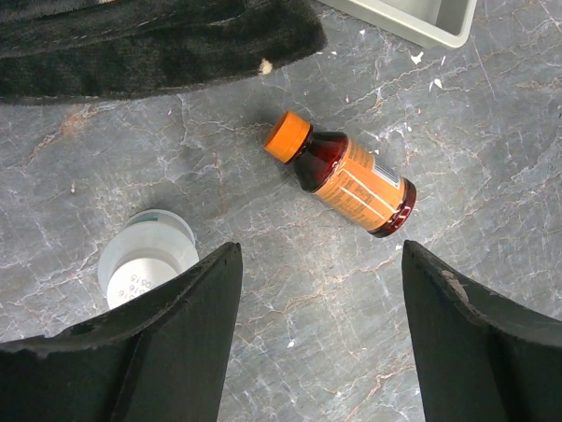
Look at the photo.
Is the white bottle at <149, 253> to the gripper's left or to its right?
Left.
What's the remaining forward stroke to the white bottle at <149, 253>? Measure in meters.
0.009 m.
